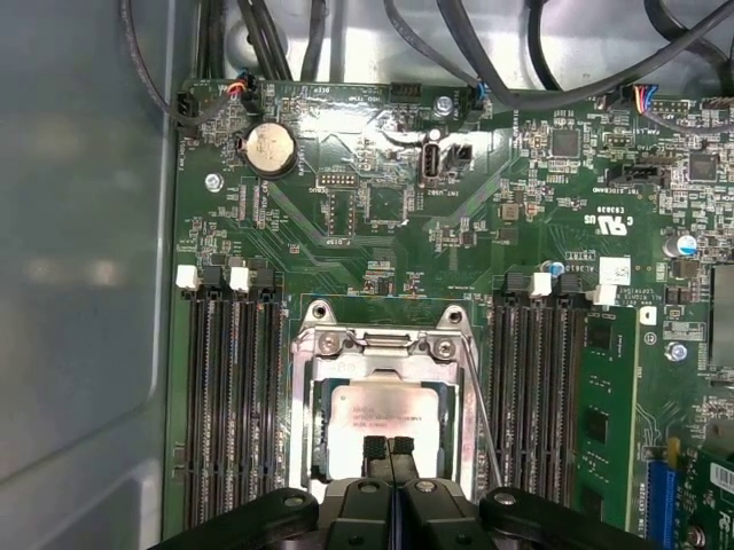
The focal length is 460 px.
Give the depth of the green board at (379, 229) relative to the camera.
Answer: Approximately 18.9 centimeters.
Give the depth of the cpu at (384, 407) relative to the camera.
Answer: Approximately 18.0 centimeters.
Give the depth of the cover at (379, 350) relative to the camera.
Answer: Approximately 18.2 centimeters.
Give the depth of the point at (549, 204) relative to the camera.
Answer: Approximately 18.9 centimeters.
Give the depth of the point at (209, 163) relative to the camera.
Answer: Approximately 19.0 centimeters.
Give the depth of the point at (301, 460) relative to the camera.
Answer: Approximately 18.6 centimeters.
